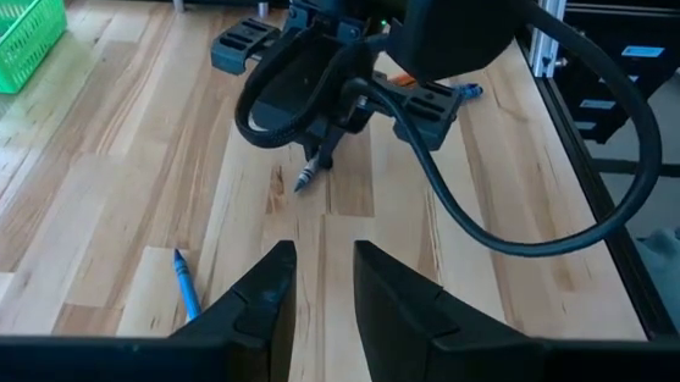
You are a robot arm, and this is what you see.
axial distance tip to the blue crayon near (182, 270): 151mm
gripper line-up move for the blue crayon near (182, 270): 89mm left and 94mm down
